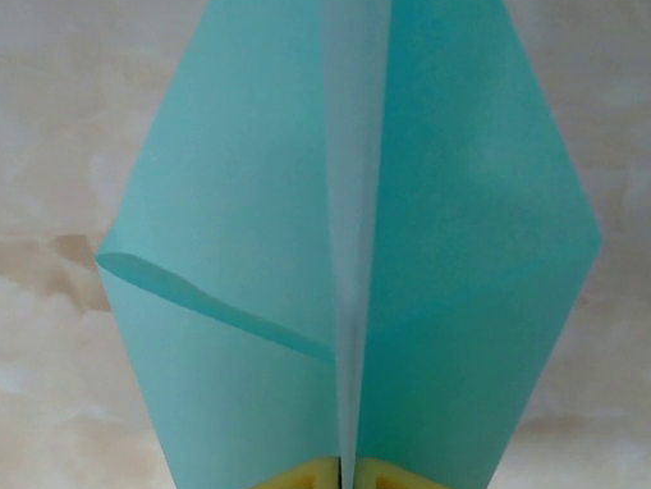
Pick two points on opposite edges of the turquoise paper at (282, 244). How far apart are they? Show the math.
Actual size ~ 12.7 cm
Edge pixels: (102, 246), (597, 242)
Size in the image = sqrt((597 - 102)**2 + (246 - 242)**2) = 495 px
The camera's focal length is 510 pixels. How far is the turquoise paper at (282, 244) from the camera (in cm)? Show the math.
Depth = focal length * actual size / size in the image = 510 * 12.7 / 495 = 13.1 cm
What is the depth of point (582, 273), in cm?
12.5
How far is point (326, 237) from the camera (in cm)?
12.1
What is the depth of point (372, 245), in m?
0.12
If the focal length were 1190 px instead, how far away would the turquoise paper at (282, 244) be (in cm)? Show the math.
Depth = focal length * actual size / size in the image = 1190 * 12.7 / 495 = 30.5 cm
